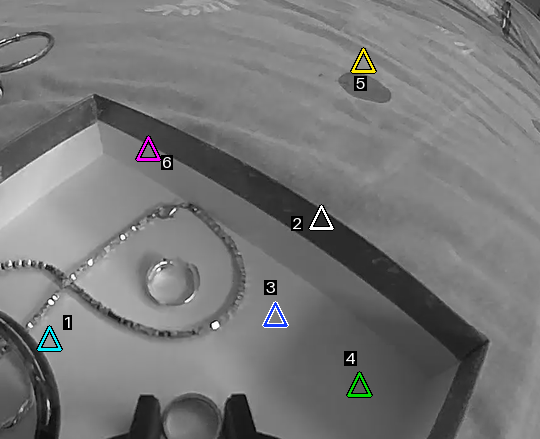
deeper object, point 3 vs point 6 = point 6
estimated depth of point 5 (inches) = 12.9
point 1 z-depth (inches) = 4.6
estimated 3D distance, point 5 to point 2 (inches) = 10.1
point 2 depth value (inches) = 5.3
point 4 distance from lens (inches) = 5.0
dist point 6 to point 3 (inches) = 3.7
